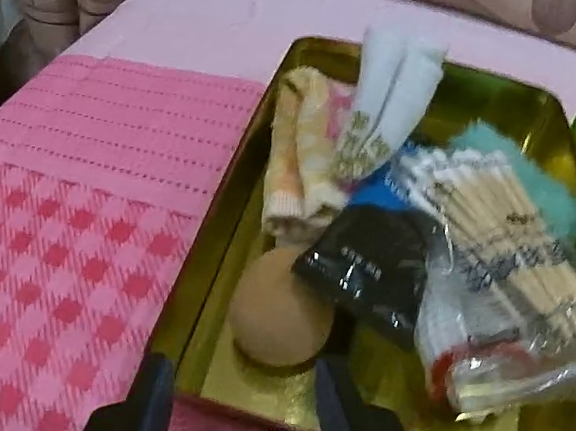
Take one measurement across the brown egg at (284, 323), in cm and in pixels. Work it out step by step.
Physical span ≈ 4.3 cm
Opposite edges: (250, 265), (305, 360)
Span in pixels = √((305 − 250)² + (360 − 265)²) = 110 px
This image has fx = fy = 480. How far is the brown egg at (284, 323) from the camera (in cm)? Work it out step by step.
Distance = focal length × physical span ÷ span in pixels = 480 × 4.3 ÷ 110 = 18.8 cm
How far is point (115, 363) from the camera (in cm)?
20.0
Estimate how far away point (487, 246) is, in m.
0.166
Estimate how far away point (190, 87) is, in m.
0.333
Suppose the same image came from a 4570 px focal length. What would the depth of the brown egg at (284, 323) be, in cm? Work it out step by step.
Distance = focal length × physical span ÷ span in pixels = 4570 × 4.3 ÷ 110 = 178.6 cm
